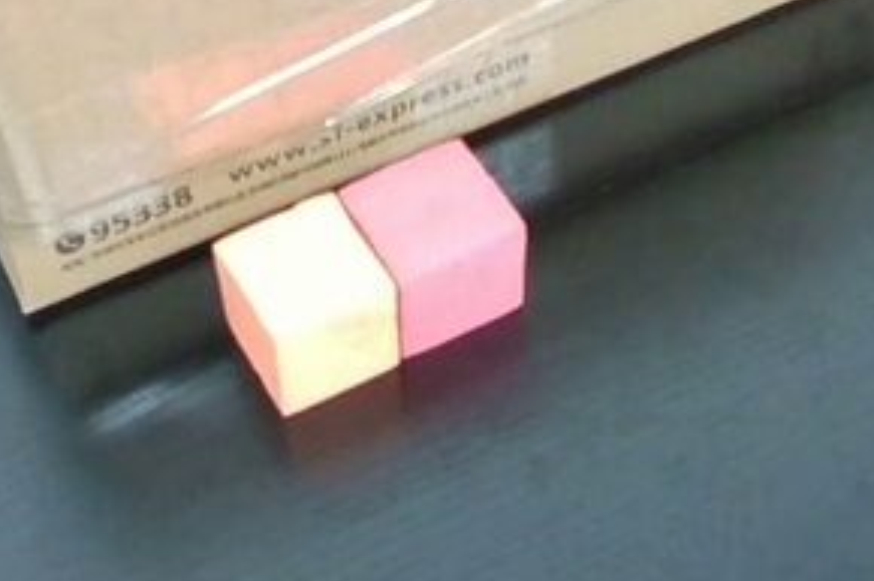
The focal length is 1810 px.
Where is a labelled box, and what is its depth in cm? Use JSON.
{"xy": [164, 28], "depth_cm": 44.0}
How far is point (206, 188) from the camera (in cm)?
49.7
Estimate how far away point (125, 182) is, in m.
0.474
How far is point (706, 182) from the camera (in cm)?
53.0
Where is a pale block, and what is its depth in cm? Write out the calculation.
Location: (308, 299)
Endpoints: (272, 218), (349, 385)
Size in the image = √((349 − 272)² + (385 − 218)²) = 184 px
Actual size ≈ 4.9 cm
Depth = focal length × actual size ÷ size in the image = 1810 × 4.9 ÷ 184 = 48.2 cm
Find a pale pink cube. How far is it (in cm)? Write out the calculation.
Location: (438, 218)
Endpoints: (410, 157), (478, 327)
Size in the image = √((478 − 410)² + (327 − 157)²) = 183 px
Actual size ≈ 5.0 cm
Depth = focal length × actual size ÷ size in the image = 1810 × 5.0 ÷ 183 = 49.5 cm
